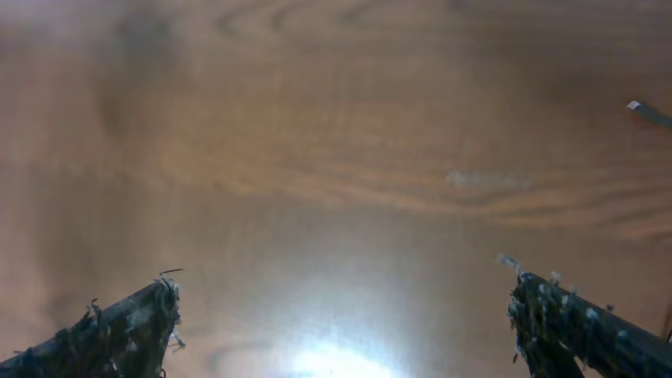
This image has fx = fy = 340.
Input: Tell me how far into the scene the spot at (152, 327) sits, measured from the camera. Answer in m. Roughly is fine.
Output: The spot at (152, 327) sits about 0.09m away.
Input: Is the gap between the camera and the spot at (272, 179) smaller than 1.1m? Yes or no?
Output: Yes.
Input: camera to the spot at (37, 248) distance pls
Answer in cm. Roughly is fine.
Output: 55cm or so.
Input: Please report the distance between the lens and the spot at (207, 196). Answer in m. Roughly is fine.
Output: It's roughly 0.47m from the lens.
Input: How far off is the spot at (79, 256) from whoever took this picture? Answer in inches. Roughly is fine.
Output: Estimated at 21in.
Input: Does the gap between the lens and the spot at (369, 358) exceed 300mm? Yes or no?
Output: Yes.
